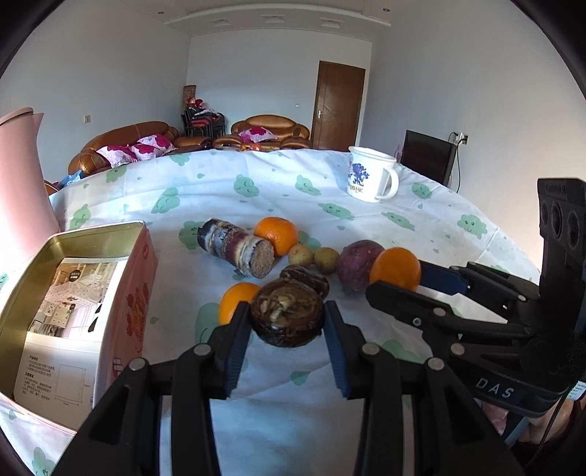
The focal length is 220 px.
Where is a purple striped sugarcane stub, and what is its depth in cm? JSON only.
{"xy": [236, 245], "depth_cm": 20.0}
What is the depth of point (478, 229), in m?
0.312
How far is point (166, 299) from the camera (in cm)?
17.4
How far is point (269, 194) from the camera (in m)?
0.384
